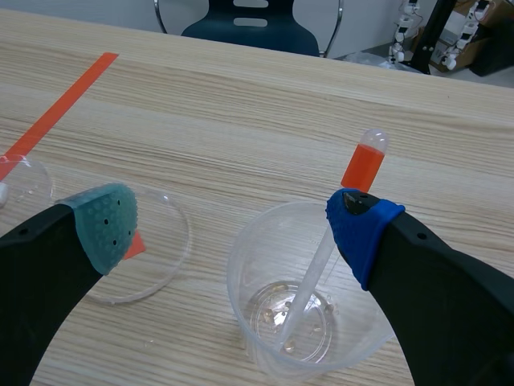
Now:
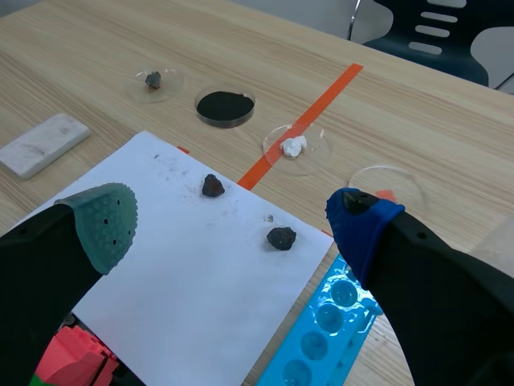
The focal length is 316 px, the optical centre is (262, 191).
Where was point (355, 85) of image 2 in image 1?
[102, 82]
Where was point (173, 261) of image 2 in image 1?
out of view
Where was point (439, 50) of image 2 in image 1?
[265, 22]
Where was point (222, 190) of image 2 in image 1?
out of view
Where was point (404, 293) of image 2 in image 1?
on the gripper
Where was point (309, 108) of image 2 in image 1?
[27, 132]
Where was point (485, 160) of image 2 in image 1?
[270, 144]
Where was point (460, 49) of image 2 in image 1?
[283, 17]
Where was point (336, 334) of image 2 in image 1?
out of view
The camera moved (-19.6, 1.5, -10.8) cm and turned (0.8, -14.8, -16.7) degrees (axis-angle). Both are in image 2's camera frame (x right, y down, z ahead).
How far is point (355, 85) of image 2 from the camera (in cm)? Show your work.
Match in image 1: (102, 82)
Lens distortion: small
With the camera's turn undone = (102, 82) rotated by (-0.8, 14.8, 16.7) degrees = (227, 68)
Shift in x = 227 − 355 = -128 px
Pixels from centre = 227 − 262 = -35 px
Depth = (focal length × move right − pixels from centre × move ahead) / shift = (316 × (-19.6) − (-35) × (-10.8)) / (-128) = (-6193.6 − 378) / (-128) = -6571.6 / (-128) = 51.3 cm
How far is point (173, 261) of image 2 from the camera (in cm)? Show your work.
Match in image 1: out of view, so can't triangulate
Depth by eye ≈ 32.9 cm
